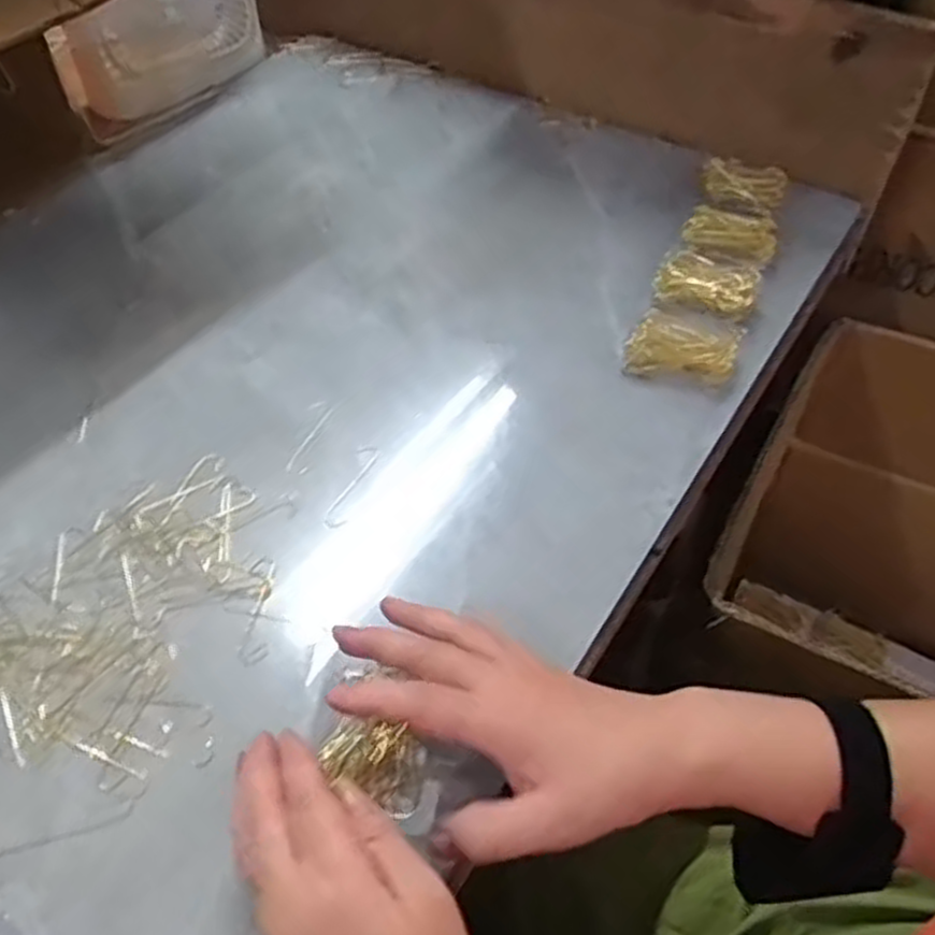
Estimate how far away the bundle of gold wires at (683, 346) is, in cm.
57.2
